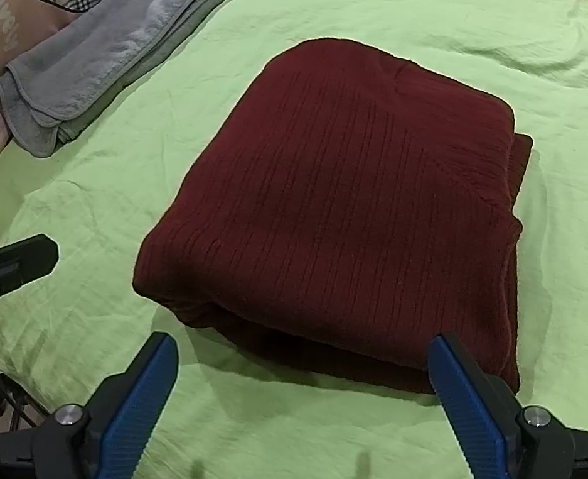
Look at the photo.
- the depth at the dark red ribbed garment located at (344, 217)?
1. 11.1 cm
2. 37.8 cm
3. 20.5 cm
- 3
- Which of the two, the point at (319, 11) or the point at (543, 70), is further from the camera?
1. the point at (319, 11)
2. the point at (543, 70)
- 1
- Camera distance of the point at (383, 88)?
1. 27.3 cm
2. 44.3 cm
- 1
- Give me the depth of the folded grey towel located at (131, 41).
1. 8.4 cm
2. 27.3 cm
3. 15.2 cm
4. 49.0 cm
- 4
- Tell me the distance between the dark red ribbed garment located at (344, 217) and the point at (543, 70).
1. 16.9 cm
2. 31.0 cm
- 2
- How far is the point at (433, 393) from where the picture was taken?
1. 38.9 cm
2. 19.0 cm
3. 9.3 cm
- 2
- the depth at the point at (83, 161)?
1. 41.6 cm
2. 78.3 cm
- 1
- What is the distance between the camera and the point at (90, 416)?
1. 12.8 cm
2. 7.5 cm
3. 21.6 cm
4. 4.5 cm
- 2
